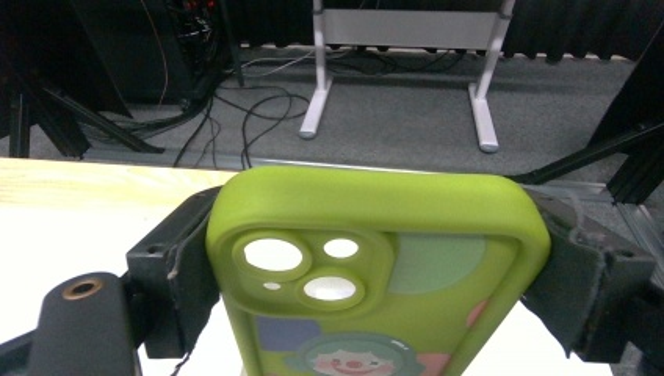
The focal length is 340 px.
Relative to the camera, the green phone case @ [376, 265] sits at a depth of 0.074 m.
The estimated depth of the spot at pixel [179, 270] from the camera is 0.066 m.
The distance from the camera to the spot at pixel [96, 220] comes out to 0.351 m.
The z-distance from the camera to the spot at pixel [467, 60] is 1.914 m.
